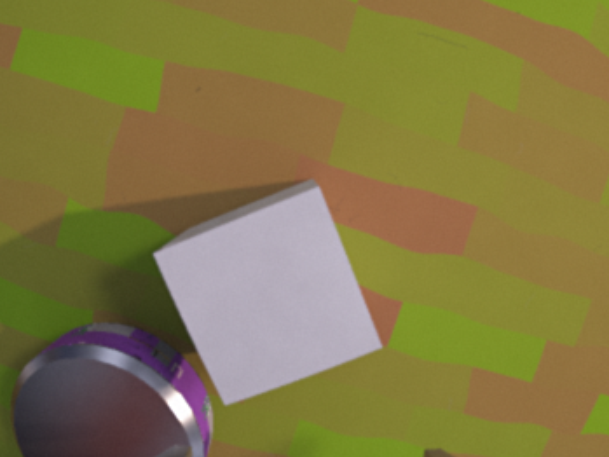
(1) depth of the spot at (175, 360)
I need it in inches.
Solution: 7.9 inches
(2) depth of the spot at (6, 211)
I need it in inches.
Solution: 8.0 inches
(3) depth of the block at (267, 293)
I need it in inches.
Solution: 6.1 inches
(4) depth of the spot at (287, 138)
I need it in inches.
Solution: 7.9 inches
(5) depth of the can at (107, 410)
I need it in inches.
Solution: 7.1 inches
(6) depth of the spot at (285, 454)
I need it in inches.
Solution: 8.7 inches
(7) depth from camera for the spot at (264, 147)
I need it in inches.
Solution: 7.9 inches
